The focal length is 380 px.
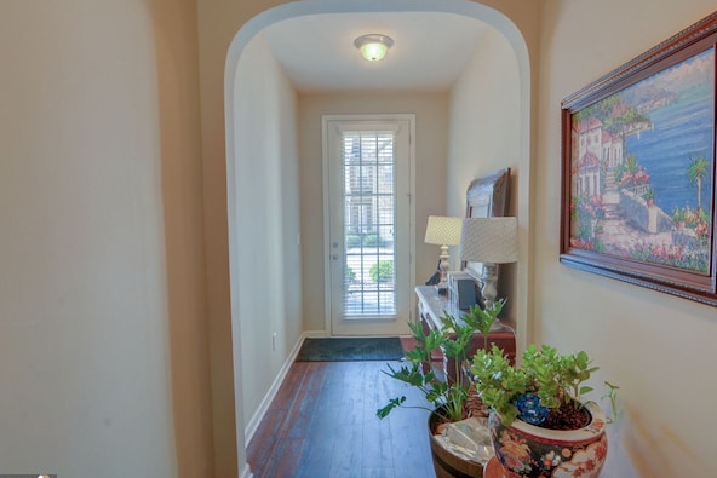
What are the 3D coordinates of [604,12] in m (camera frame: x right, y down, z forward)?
(0.72, -0.66, 1.08)

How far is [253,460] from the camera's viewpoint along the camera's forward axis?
6.79 ft

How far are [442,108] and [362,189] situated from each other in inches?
45.6

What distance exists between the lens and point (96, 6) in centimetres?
104

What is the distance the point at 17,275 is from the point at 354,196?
10.6 feet

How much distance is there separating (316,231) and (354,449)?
89.1 inches

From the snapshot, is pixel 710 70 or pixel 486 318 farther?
pixel 486 318

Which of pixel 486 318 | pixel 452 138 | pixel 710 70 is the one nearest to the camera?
pixel 710 70

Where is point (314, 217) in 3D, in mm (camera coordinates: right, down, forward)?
(-459, -227, 3962)

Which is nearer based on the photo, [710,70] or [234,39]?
[710,70]

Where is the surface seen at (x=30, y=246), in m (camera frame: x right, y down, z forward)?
(-0.71, 0.02, 0.84)

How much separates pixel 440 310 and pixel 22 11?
2.21m

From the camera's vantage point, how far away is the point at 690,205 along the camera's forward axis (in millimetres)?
772

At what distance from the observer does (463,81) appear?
3.21 meters

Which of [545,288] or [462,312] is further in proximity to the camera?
[462,312]

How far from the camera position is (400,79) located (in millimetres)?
3442

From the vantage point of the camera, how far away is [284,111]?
3.29 m

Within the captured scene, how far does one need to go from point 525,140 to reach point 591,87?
480 mm

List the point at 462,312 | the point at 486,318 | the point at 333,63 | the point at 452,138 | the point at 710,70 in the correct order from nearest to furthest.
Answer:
the point at 710,70 < the point at 486,318 < the point at 462,312 < the point at 333,63 < the point at 452,138

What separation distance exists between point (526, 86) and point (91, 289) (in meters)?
1.69

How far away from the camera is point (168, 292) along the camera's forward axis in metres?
1.38

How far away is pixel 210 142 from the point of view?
1.64m

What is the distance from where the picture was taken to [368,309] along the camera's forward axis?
4.02 m
